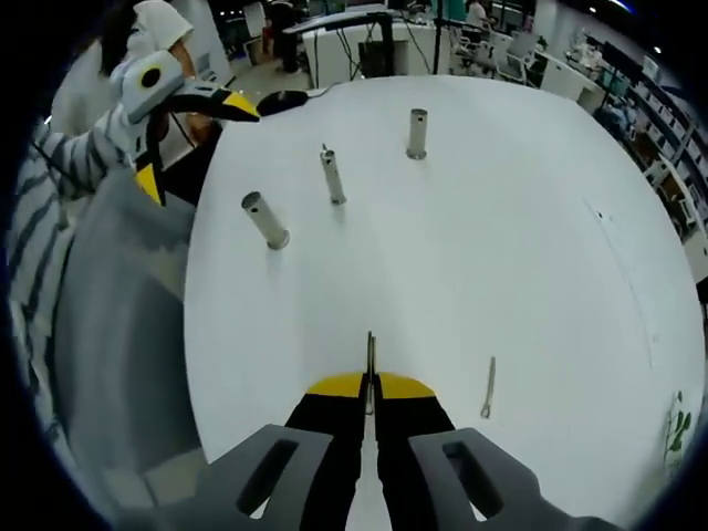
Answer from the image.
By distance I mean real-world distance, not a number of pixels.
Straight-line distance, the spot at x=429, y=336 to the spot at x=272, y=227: 168 mm.
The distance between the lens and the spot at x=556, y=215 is 219 mm.
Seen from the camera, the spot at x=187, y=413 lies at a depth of 169 mm.
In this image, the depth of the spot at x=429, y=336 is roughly 180 mm.
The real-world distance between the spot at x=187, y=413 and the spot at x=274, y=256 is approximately 214 mm.
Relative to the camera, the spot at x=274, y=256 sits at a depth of 225 mm.
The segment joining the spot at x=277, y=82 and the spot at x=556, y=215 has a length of 3684 mm.
